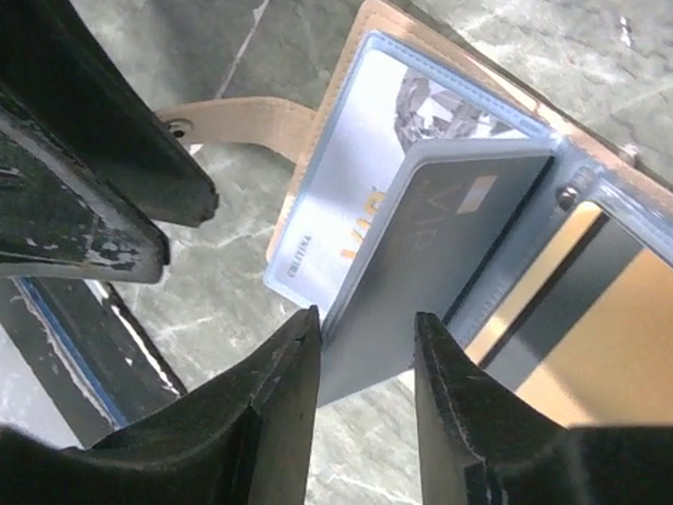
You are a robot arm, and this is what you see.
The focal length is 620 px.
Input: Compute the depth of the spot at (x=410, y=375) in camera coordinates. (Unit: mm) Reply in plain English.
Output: I'd estimate 212 mm.
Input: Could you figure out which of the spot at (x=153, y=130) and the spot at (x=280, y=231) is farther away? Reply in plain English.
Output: It would be the spot at (x=280, y=231).
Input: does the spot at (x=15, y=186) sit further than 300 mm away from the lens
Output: no
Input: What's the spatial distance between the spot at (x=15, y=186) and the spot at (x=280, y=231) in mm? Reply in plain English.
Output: They're about 88 mm apart.
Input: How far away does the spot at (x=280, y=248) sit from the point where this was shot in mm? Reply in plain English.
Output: 213 mm, roughly.
